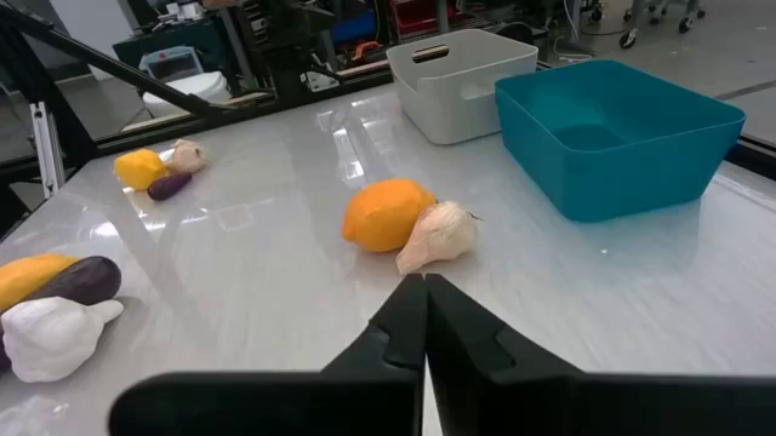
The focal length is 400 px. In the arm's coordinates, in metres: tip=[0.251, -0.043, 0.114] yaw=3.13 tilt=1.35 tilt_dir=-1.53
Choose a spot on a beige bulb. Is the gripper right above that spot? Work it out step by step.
Beige bulb: at (433, 234)
Where the gripper would land: below the picture
Offset right in the picture ~ 0.002 m
Offset up in the picture ~ 0.146 m
Picture right, in the arm's axes = (cos(yaw), sin(yaw)) = (cos(3.13), sin(3.13)) = (-1.000, 0.012)
Picture up, in the arm's axes = (-sin(yaw), cos(yaw)) = (-0.012, -1.000)
Move = offset right * picture right + offset up * picture up = 0.002 * (-1.000, 0.012) + 0.146 * (-0.012, -1.000) = (-0.004, -0.146) m
Target = tip + move = (0.251, -0.043) + (-0.004, -0.146) = (0.247, -0.189) m
Length of the move = sqrt((-0.004)**2 + (-0.146)**2) = 0.146 m
Lined up (within 0.02 m)? 0.146 >= 0.02, so no
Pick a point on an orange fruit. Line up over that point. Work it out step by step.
Orange fruit: at (387, 214)
Where the gripper would land: below the picture
Offset right in the picture ~ -0.029 m
Offset up in the picture ~ 0.168 m
Picture right, in the arm's axes = (cos(yaw), sin(yaw)) = (cos(3.13), sin(3.13)) = (-1.000, 0.012)
Picture up, in the arm's axes = (-sin(yaw), cos(yaw)) = (-0.012, -1.000)
Move = offset right * picture right + offset up * picture up = -0.029 * (-1.000, 0.012) + 0.168 * (-0.012, -1.000) = (0.027, -0.168) m
Target = tip + move = (0.251, -0.043) + (0.027, -0.168) = (0.278, -0.211) m
Length of the move = sqrt(0.027**2 + (-0.168)**2) = 0.170 m
Lined up to begin with (within 0.02 m)? 0.170 >= 0.02, so no
